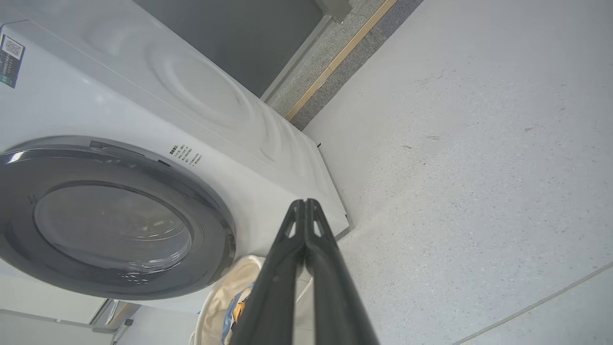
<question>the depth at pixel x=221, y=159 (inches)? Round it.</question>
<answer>17</answer>
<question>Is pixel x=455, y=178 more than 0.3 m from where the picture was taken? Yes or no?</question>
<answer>Yes</answer>
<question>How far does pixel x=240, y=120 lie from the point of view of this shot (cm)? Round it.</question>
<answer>57</answer>
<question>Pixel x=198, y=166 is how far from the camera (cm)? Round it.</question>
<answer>44</answer>
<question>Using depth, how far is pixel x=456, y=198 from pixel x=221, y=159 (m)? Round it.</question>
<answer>0.49</answer>
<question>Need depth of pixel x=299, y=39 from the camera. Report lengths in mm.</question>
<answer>1199</answer>
